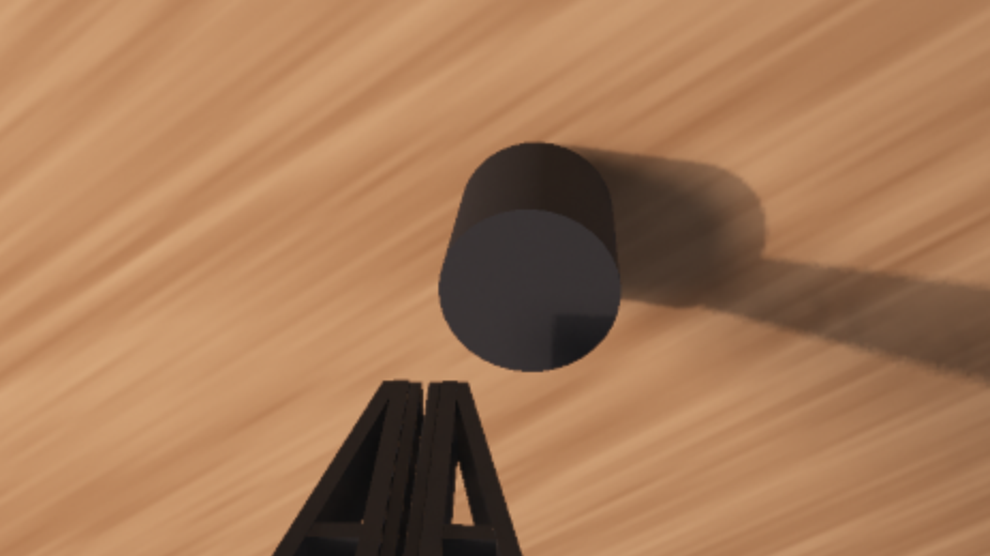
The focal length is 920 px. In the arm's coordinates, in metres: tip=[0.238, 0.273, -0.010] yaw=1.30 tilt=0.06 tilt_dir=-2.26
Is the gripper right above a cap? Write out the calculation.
Cap: pixel (533, 259)
Spot straight below the gripper: (448, 321)
Error right in the image ≈ 0.012 m
Error up in the image ≈ 0.010 m
Image right, in the arm's axes = (cos(yaw), sin(yaw)) = (cos(1.30), sin(1.30)) = (0.267, 0.964)
Image up, in the arm's axes = (-sin(yaw), cos(yaw)) = (-0.964, 0.267)
Move = error right × image right + error up × image up = 0.012 × (0.267, 0.964) + 0.010 × (-0.964, 0.267) = (-0.006, 0.014) m
Target = tip + move = (0.238, 0.273) + (-0.006, 0.014) = (0.232, 0.287) m
Length of the move = √((-0.006)² + 0.014²) = 0.015 m
Lined up (within 0.02 m)? 0.015 < 0.02, so yes
